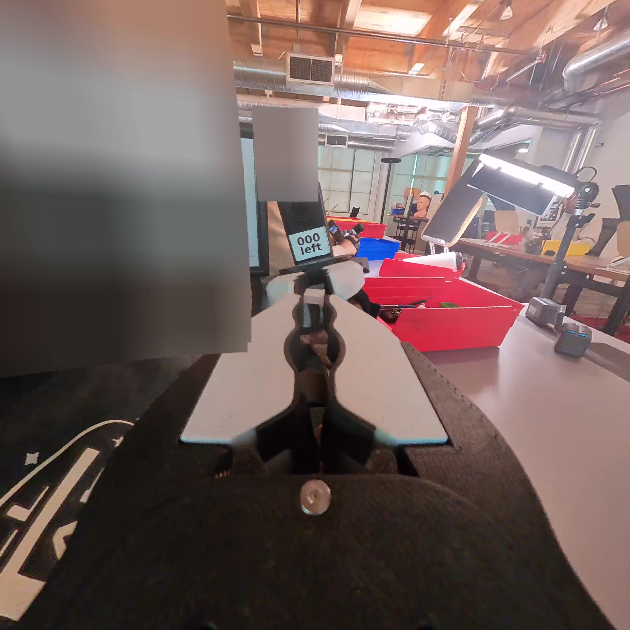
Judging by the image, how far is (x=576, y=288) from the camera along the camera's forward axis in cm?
210.2

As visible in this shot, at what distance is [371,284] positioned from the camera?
66.8 centimetres

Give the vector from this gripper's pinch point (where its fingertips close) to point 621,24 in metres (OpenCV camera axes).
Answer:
(3.682, -3.489, 3.033)

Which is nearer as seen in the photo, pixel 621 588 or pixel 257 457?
pixel 257 457

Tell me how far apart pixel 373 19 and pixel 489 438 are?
5.475m

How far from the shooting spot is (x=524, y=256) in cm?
215.9

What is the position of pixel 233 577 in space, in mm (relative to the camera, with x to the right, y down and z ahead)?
(-13, 40, 41)

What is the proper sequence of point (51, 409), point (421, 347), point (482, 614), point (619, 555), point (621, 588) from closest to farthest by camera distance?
point (482, 614) < point (51, 409) < point (621, 588) < point (619, 555) < point (421, 347)

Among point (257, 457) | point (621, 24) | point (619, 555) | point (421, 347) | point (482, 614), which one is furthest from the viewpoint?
point (621, 24)

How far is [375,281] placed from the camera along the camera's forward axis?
2.195 feet

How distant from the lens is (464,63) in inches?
162.48

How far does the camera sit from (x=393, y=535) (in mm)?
45

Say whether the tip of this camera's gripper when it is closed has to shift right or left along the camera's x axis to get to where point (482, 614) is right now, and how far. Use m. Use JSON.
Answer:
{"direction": "right", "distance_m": 0.024}

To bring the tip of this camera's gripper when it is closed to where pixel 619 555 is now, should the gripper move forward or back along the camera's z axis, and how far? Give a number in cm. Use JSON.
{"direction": "forward", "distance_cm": 8.9}

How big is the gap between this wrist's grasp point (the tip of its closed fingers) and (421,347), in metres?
0.449

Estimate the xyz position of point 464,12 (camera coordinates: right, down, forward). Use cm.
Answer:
(165.0, -333.5, 291.2)

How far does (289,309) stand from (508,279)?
157.47 inches

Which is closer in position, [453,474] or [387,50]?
[453,474]

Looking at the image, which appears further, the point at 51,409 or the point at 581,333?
the point at 581,333

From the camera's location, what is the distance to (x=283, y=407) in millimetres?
72

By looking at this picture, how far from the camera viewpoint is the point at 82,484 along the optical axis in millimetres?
165

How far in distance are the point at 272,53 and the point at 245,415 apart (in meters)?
5.847

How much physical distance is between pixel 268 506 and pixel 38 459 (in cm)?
19.2

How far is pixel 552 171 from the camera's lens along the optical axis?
74.7 centimetres

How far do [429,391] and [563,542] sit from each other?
1.026 ft

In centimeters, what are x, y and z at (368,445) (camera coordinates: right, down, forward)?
(1.4, 3.3, 6.8)
